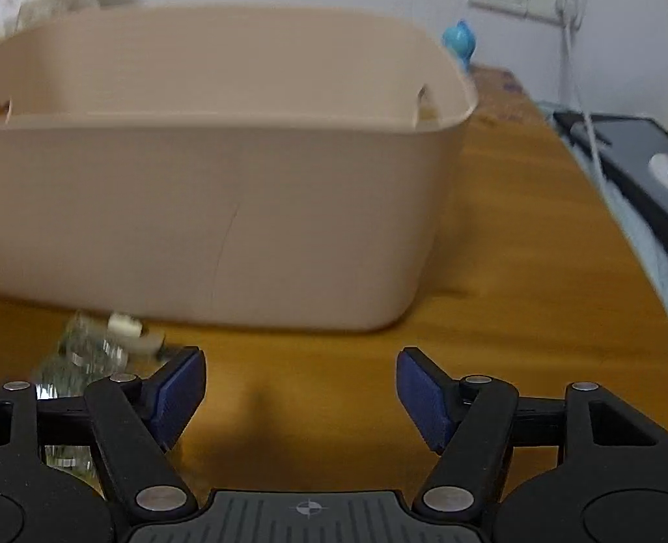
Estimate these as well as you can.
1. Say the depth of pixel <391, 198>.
Somewhere near 174 mm.
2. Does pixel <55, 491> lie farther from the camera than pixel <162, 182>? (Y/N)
N
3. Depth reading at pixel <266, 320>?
Estimated at 224 mm.
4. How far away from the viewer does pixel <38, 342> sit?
Its depth is about 217 mm.
